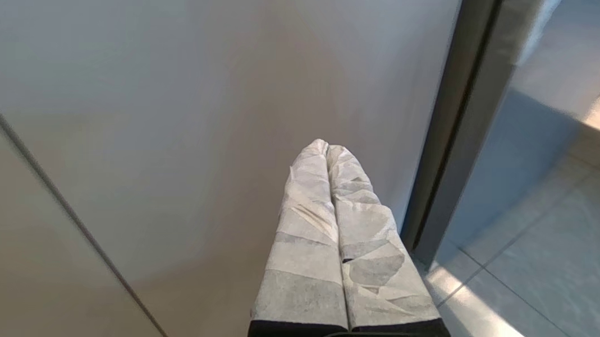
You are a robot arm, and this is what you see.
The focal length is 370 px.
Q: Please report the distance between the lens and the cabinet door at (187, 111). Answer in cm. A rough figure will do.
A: About 32 cm
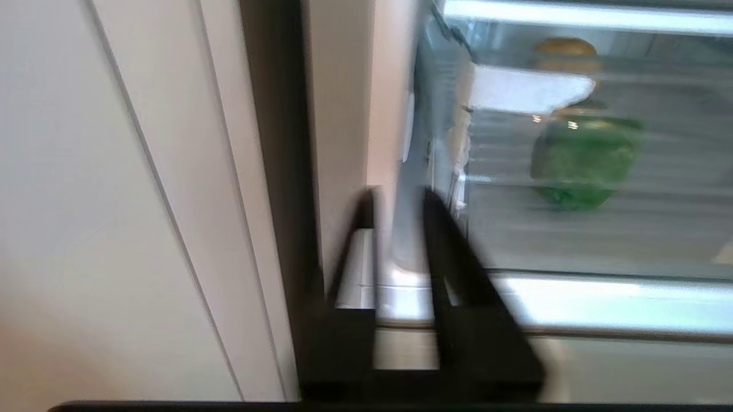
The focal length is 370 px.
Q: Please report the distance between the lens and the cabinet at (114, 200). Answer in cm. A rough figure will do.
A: About 23 cm
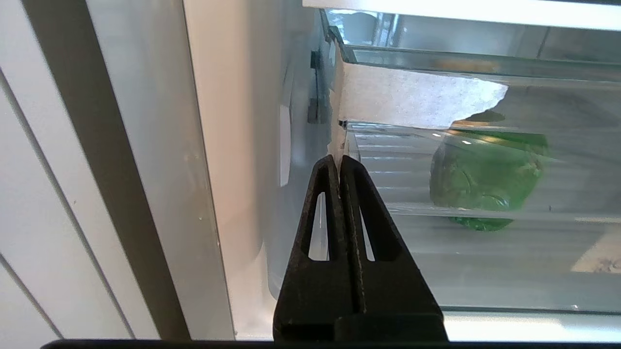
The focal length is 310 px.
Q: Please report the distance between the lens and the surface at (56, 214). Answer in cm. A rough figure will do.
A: About 14 cm
